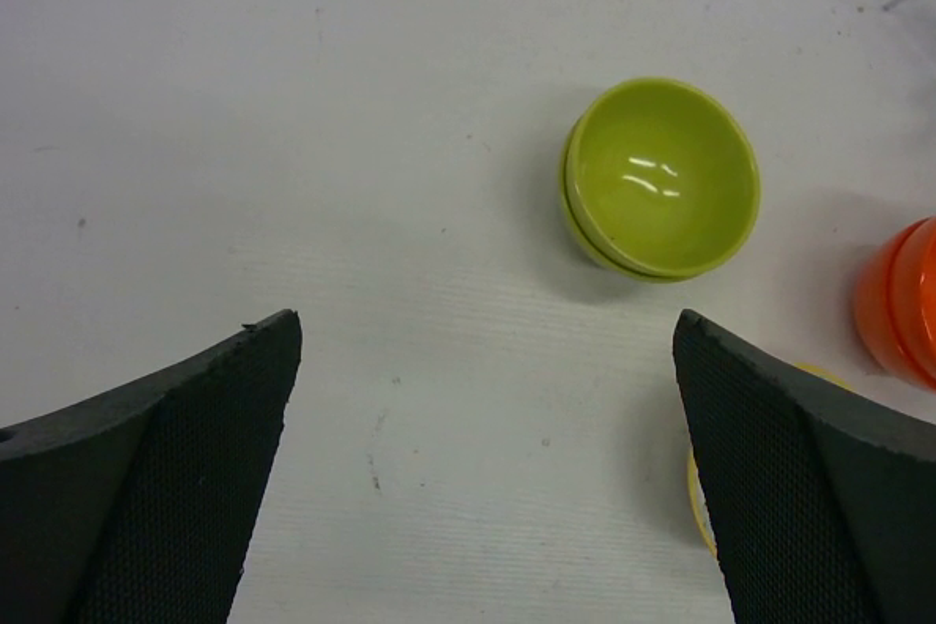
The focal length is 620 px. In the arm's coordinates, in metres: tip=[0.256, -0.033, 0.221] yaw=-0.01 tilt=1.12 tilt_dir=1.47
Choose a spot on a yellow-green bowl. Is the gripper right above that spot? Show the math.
Yellow-green bowl: pixel (662, 178)
Going straight down, the gripper lands at: (429, 391)
Error right in the image ≈ 0.137 m
Error up in the image ≈ 0.128 m
Image right, in the arm's axes = (cos(yaw), sin(yaw)) = (cos(-0.01), sin(-0.01)) = (1.000, -0.010)
Image up, in the arm's axes = (-sin(yaw), cos(yaw)) = (0.010, 1.000)
Move = error right * image right + error up * image up = 0.137 * (1.000, -0.010) + 0.128 * (0.010, 1.000) = (0.138, 0.127) m
Target = tip + move = (0.256, -0.033) + (0.138, 0.127) = (0.394, 0.094) m
Length of the move = sqrt(0.138^2 + 0.127^2) = 0.188 m
Lined up (within 0.02 m)? 0.188 >= 0.02, so no
